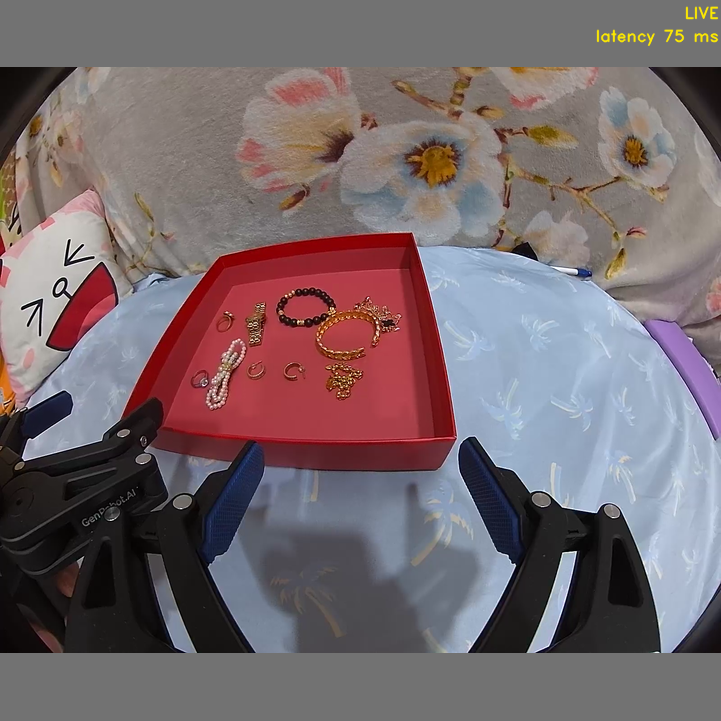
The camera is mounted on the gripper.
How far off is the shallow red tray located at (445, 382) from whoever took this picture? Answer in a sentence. That's 159 mm.
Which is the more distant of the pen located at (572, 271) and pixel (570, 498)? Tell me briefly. Looks like the pen located at (572, 271).
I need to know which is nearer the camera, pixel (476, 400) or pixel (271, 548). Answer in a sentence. Pixel (271, 548) is in front.
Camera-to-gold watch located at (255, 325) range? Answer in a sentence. It's about 262 mm away.
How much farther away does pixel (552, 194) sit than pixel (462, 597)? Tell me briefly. About 146 mm.
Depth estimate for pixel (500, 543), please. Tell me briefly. 64 mm or so.
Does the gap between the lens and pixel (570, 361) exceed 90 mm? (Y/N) Y.
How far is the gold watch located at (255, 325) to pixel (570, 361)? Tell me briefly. 321 mm
